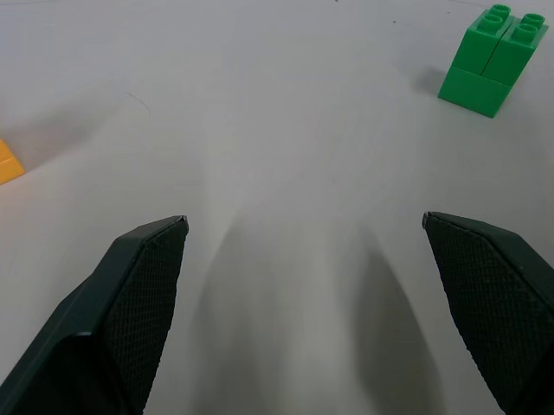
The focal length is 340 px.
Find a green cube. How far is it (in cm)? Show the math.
Location: (468, 90)
Edge pixels: (444, 80), (502, 102)
Span in pixels = √((502 - 444)² + (102 - 80)²) = 62 px
Actual span ≈ 3.1 cm
Distance from the camera = focal length · actual span / span in pixels = 340 · 3.1 / 62 = 17.0 cm
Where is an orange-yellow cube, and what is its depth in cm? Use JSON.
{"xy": [12, 169], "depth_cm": 14.4}
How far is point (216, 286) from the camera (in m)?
0.114
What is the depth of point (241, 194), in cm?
14.0
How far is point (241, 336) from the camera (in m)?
0.104
